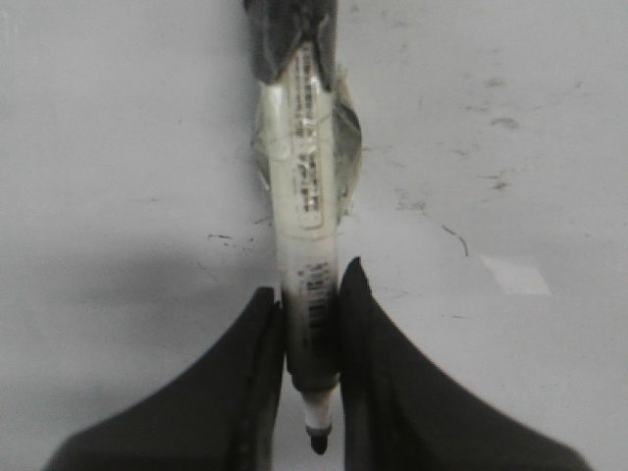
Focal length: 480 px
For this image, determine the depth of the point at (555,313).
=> roughly 15.7 centimeters
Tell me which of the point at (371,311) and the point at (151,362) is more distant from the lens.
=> the point at (151,362)
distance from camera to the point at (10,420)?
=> roughly 22.7 centimeters
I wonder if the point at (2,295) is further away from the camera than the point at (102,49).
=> yes
